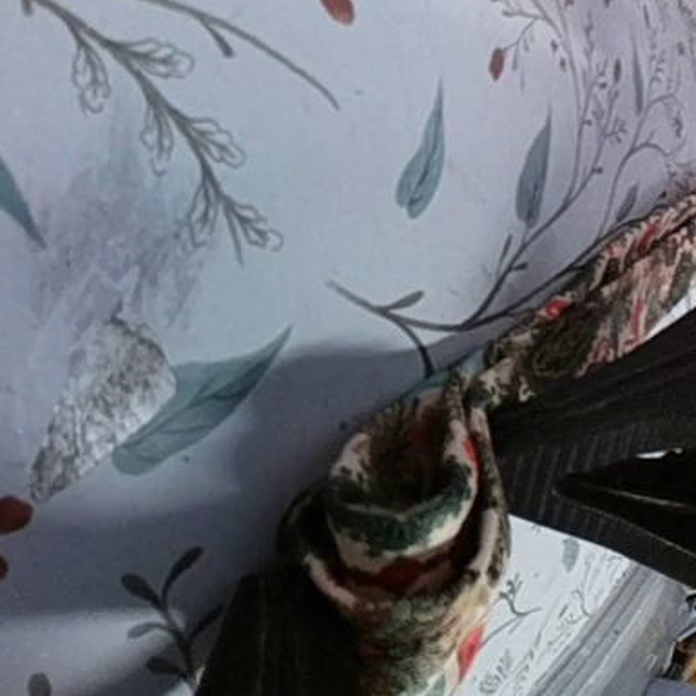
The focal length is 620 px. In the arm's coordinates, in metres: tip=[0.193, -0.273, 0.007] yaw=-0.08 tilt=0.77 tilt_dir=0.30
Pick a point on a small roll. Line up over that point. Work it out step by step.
Small roll: at (415, 521)
Where the gripper would land: (281, 597)
Gap right in the picture ≈ 0.007 m
Gap up in the picture ≈ 0.022 m
Picture right, in the arm's axes = (cos(yaw), sin(yaw)) = (cos(-0.08), sin(-0.08)) = (0.997, -0.080)
Picture up, in the arm's axes = (-sin(yaw), cos(yaw)) = (0.080, 0.997)
Move = gap right × picture right + gap up × picture up = 0.007 × (0.997, -0.080) + 0.022 × (0.080, 0.997) = (0.009, 0.021) m
New position = tip + move = (0.193, -0.273) + (0.009, 0.021) = (0.202, -0.252) m
Length of the move = √(0.009² + 0.021²) = 0.023 m
Lined up to begin with (within 0.02 m)? 0.023 ≥ 0.02, so no
